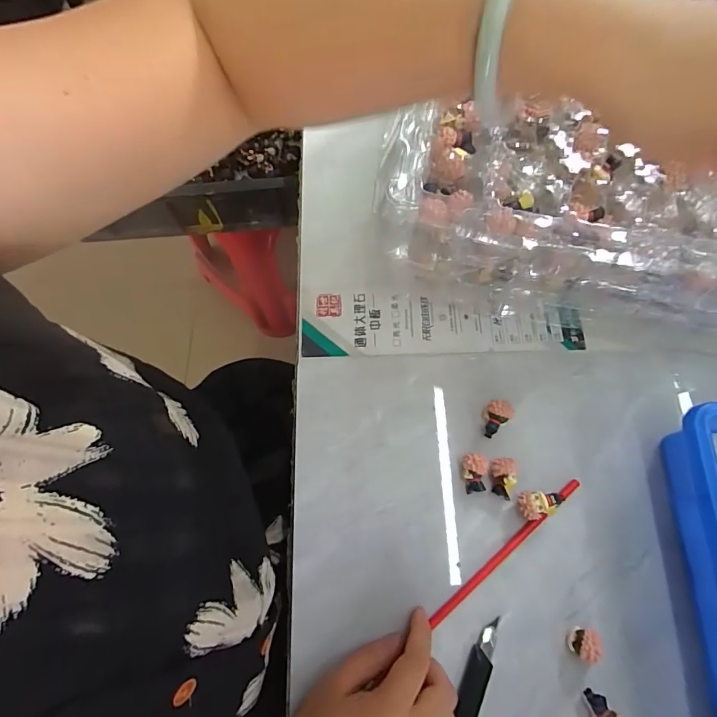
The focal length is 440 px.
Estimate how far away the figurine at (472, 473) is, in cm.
33.8
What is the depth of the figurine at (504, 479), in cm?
33.9
